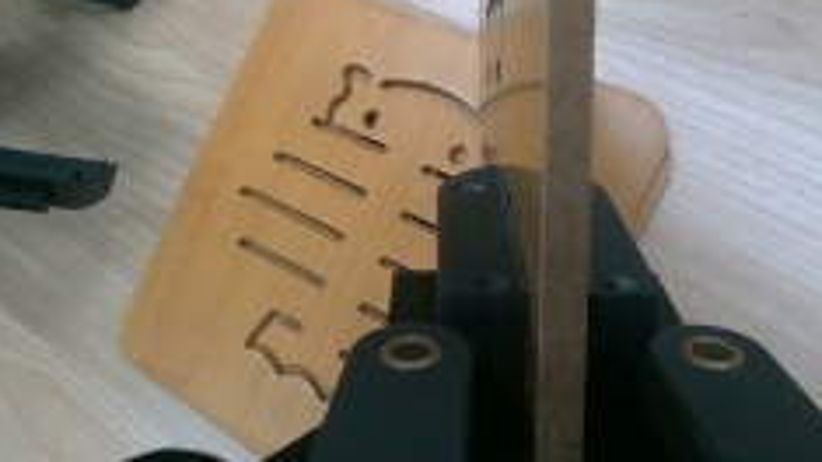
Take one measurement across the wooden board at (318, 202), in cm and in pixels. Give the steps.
Actual span ≈ 14.0 cm
Endpoints: (215, 422), (408, 14)
Apparent span = sqrt((408 - 215)^2 + (422 - 14)^2) = 451 px
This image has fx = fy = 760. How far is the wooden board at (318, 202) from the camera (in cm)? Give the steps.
Distance from the camera = focal length * actual span / apparent span = 760 * 14.0 / 451 = 23.6 cm
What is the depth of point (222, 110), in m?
0.256
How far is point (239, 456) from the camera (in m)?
0.237
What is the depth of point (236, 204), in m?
0.246
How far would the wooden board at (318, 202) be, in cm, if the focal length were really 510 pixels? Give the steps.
Distance from the camera = focal length * actual span / apparent span = 510 * 14.0 / 451 = 15.8 cm
